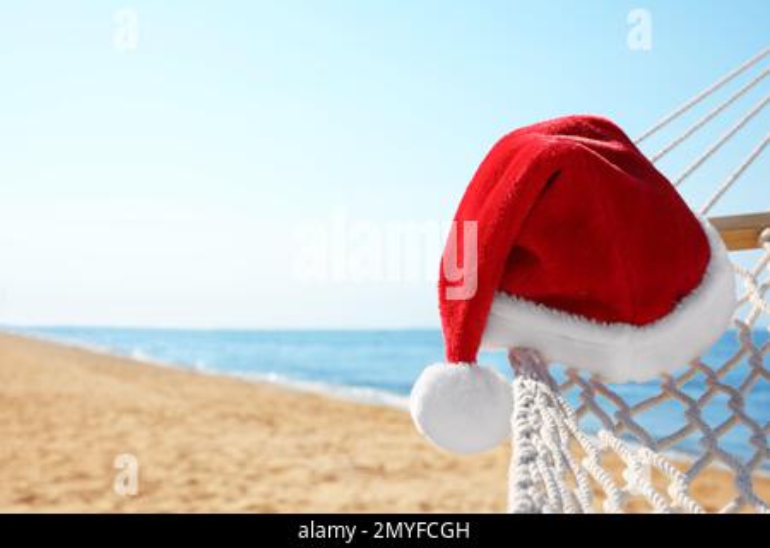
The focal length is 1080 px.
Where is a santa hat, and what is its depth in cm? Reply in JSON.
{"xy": [568, 274], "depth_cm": 104.9}
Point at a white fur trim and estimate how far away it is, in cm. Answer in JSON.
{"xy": [623, 338], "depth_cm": 103.8}
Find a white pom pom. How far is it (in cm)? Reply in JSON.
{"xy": [462, 406], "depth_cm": 102.9}
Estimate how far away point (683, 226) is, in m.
1.081
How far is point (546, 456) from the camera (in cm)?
94.5
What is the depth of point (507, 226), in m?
1.043
